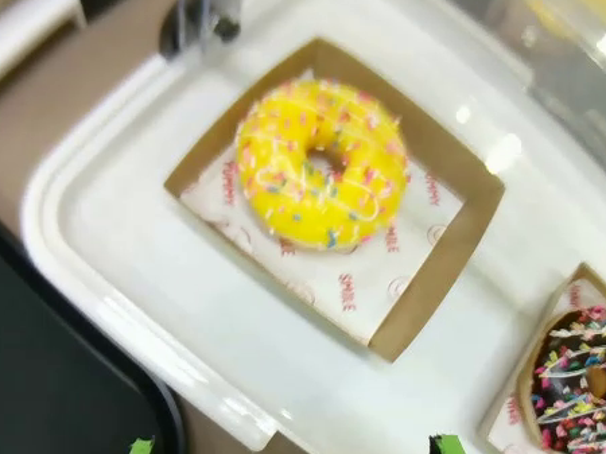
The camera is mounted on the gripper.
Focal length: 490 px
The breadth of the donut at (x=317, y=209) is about 3.5 inches.
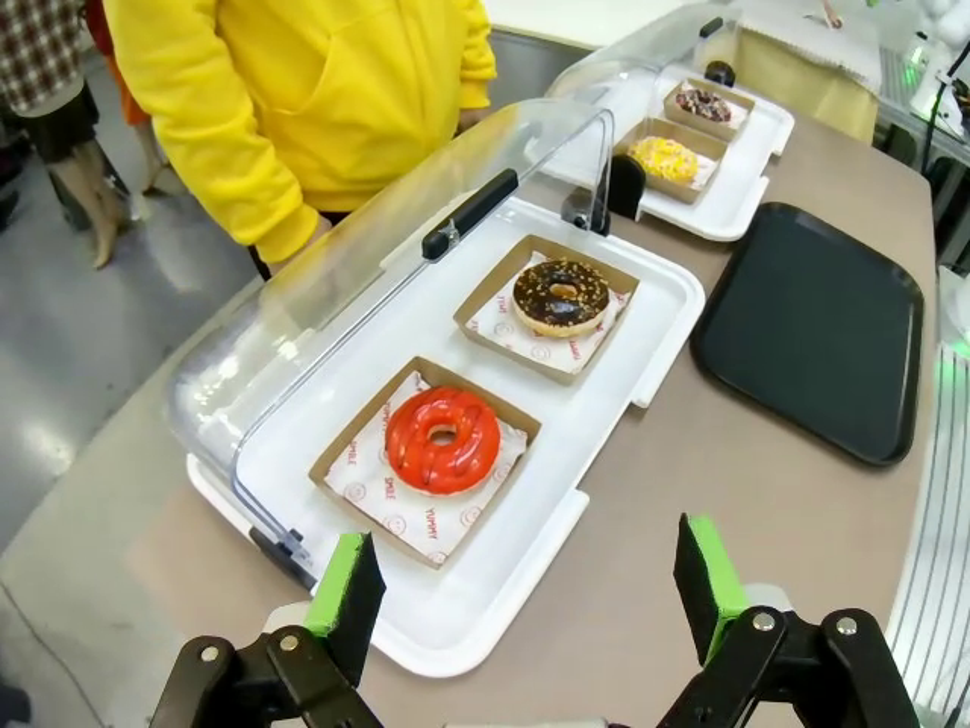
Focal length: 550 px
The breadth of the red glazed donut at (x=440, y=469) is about 3.5 inches.
